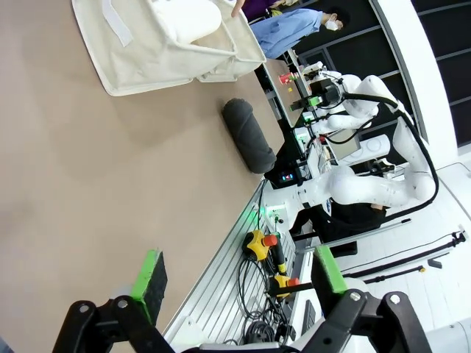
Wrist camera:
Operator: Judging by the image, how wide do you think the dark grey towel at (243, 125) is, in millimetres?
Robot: 75mm.
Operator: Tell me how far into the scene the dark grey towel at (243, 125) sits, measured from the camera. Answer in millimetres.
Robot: 671mm.
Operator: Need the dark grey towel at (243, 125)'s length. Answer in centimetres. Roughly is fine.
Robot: 21cm.
